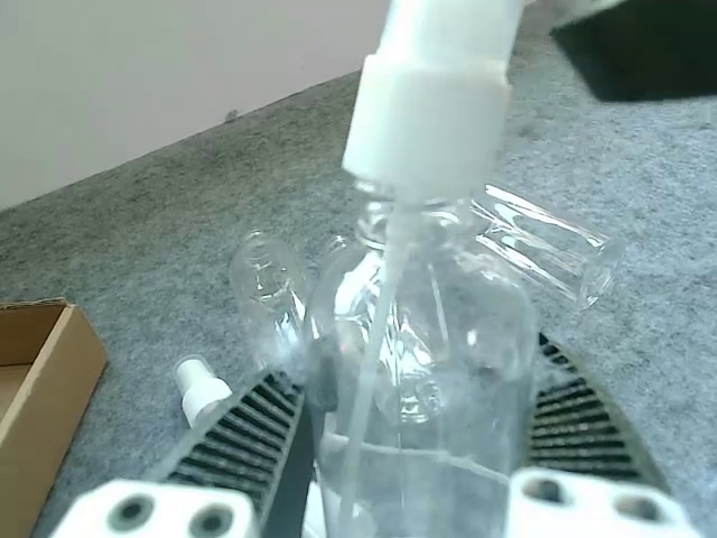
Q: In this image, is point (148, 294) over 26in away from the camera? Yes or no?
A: No
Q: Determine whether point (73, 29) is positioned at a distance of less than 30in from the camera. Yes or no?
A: Yes
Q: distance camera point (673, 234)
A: 11.5in
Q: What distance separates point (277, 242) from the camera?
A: 13.0in
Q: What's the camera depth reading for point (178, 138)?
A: 17.9in
